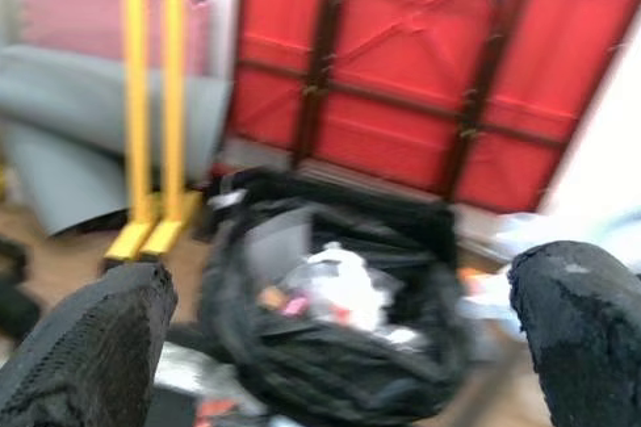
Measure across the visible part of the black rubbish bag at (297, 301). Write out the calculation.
True size ≈ 46.5 cm
Endpoints: (203, 283), (465, 333)
Size in pixels = √((465 − 203)² + (333 − 283)²) = 267 px
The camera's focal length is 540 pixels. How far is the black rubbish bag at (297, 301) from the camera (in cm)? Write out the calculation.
Depth = focal length × true size ÷ size in pixels = 540 × 46.5 ÷ 267 = 94.0 cm
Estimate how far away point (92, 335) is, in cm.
7.2
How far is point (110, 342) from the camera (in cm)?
7.5
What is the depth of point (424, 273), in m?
1.021
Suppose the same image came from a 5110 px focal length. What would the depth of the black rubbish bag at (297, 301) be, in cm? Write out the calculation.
Depth = focal length × true size ÷ size in pixels = 5110 × 46.5 ÷ 267 = 889.9 cm
